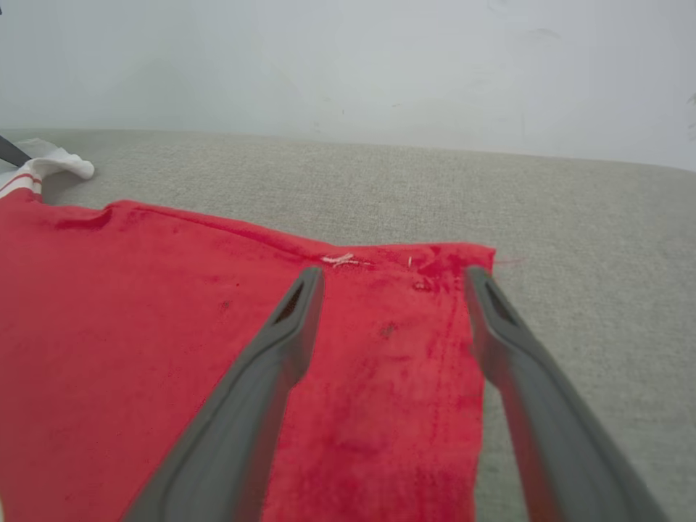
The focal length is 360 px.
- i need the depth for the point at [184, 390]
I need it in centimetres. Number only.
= 14.5
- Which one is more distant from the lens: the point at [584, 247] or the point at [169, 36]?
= point at [169, 36]
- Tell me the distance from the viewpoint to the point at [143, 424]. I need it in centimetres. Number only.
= 13.7
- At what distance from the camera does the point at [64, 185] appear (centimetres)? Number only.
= 27.5
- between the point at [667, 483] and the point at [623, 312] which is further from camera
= point at [623, 312]
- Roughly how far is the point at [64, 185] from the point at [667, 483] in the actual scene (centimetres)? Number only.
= 38.2
